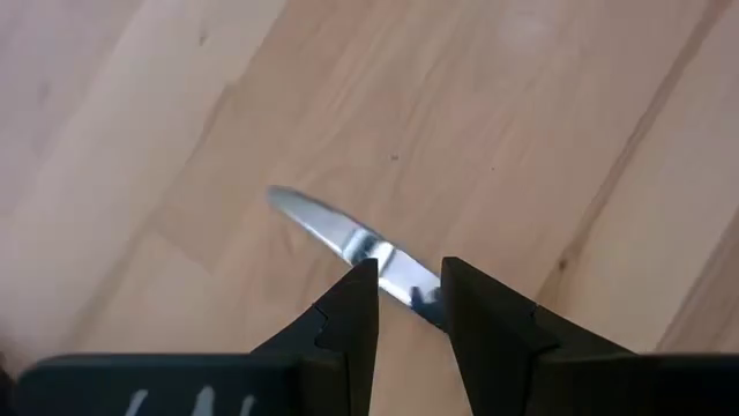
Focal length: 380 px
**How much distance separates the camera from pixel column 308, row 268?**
Roughly 19 cm.

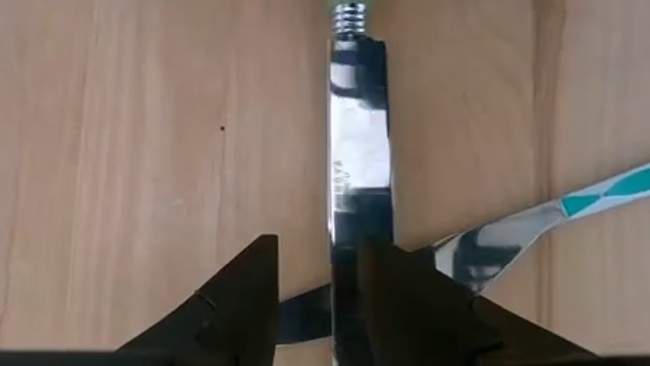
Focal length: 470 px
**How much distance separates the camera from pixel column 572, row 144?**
Roughly 14 cm.

